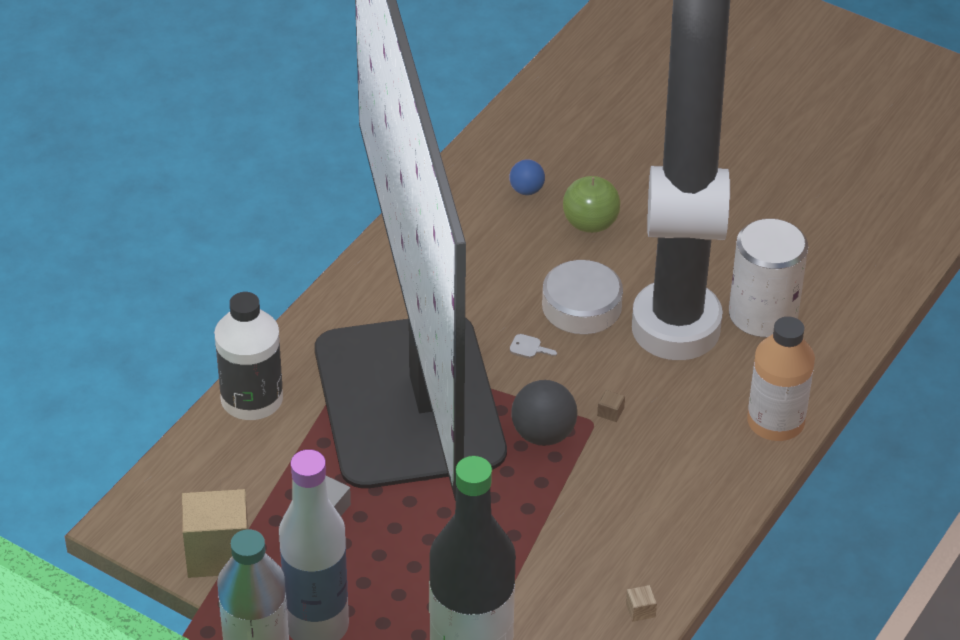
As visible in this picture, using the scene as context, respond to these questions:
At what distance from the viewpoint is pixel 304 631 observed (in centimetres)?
235.1

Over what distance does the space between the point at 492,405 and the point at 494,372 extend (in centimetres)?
5.7

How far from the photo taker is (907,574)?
11.611 ft

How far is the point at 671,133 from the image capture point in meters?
2.481

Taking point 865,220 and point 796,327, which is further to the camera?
point 865,220

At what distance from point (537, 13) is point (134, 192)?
812mm

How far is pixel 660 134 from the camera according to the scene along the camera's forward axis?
2.882 m

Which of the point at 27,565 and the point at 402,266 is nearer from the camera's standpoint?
the point at 27,565

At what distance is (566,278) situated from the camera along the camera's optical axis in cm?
266.7

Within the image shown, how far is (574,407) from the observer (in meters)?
2.520

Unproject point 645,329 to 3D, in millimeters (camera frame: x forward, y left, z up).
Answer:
(2620, -173, -10)

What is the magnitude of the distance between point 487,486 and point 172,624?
1.431 metres

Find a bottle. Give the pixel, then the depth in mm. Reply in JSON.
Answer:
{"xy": [472, 565], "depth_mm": 2173}

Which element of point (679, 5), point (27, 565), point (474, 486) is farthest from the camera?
point (679, 5)

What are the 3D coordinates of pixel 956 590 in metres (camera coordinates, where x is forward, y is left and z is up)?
(2.260, -0.429, -0.244)

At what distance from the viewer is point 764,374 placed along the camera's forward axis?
2.499m

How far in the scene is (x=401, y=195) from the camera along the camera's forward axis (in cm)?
237.9

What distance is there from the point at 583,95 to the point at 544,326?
380mm
